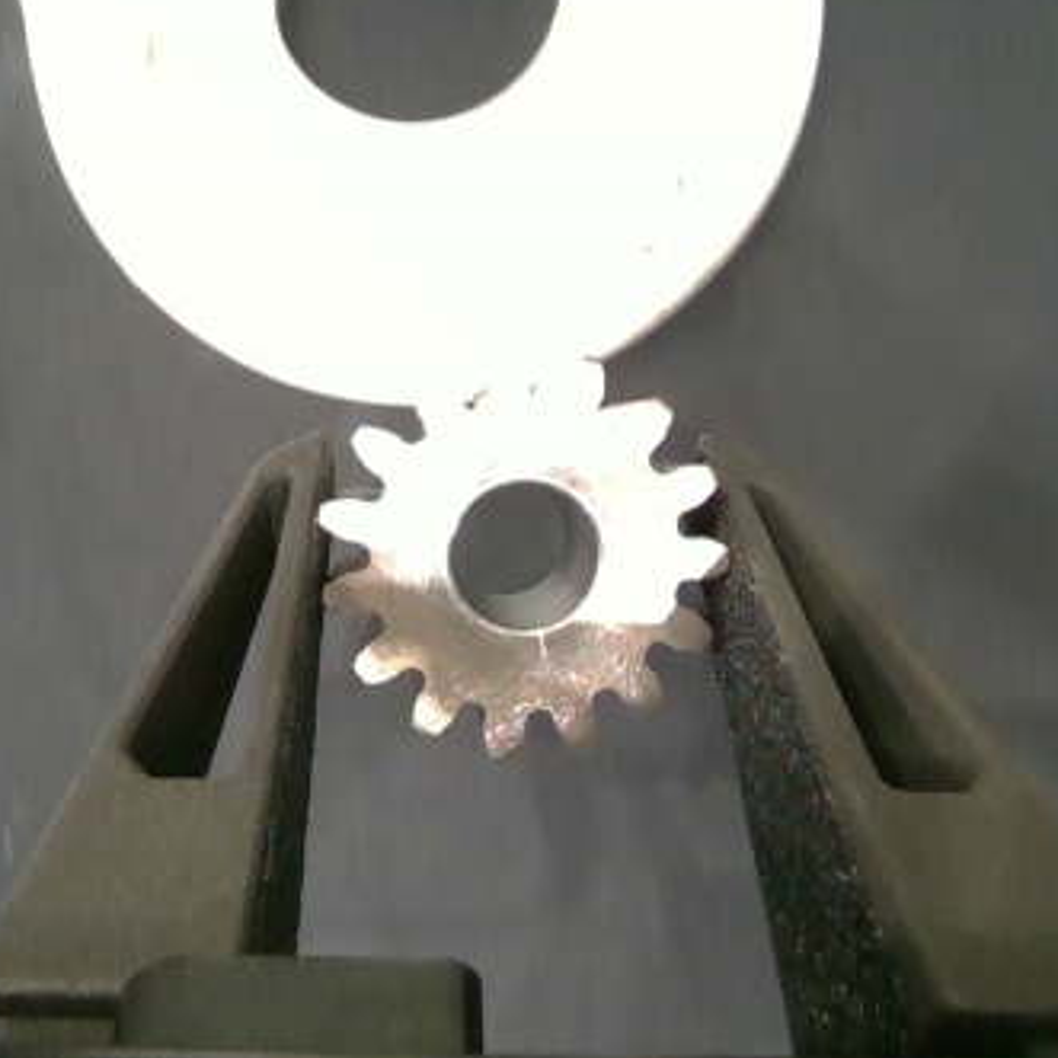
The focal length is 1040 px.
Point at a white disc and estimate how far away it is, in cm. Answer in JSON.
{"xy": [391, 254], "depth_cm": 18.0}
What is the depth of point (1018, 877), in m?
0.070
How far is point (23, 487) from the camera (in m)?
0.192
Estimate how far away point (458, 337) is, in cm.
17.9
